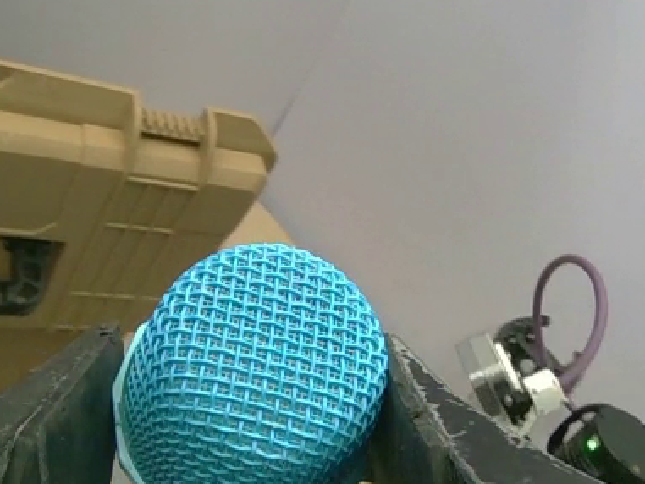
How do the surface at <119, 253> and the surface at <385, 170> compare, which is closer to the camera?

The surface at <119, 253>.

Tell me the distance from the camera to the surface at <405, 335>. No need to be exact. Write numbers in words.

One hundred nine centimetres.

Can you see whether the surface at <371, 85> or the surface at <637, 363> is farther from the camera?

The surface at <371, 85>.

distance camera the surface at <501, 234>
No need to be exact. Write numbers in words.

Ninety-seven centimetres.

